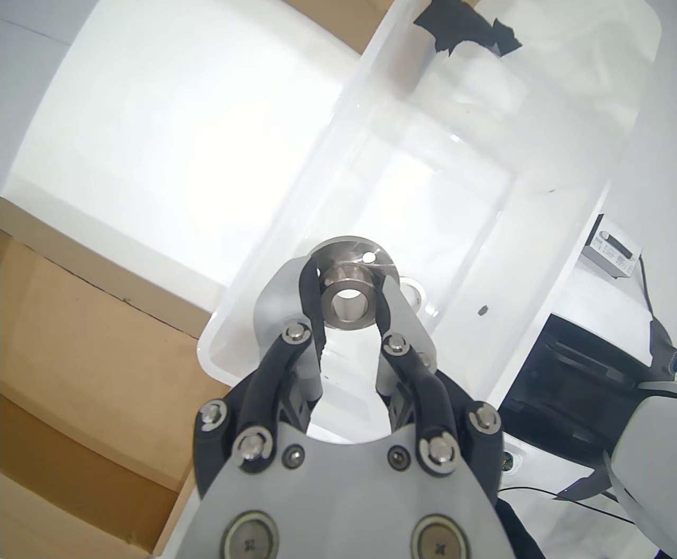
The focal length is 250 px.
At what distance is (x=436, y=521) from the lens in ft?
0.16

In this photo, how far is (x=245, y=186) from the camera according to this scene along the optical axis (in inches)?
9.98

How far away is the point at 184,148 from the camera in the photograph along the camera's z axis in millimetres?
246

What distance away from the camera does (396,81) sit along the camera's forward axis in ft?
0.82

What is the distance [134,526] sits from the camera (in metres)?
0.22

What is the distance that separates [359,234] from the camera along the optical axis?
0.27 meters

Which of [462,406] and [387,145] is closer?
[462,406]

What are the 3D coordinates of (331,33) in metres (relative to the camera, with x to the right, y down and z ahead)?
(-0.007, -0.249, 0.241)

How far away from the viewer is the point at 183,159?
24.7 cm

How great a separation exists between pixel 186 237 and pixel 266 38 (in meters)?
0.22

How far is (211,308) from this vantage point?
260 mm

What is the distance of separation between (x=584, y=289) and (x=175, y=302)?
78.6 cm

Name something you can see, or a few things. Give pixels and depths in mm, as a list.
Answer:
- flanged metal bushing (348, 264): 135 mm

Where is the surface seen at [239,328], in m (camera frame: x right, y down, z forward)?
(-0.083, 0.041, 0.213)

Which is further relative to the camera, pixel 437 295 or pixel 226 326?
pixel 437 295

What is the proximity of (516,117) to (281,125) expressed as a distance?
254 mm

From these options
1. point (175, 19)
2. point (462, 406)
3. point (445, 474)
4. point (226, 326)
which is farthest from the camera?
point (175, 19)

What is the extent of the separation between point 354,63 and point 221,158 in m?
0.17
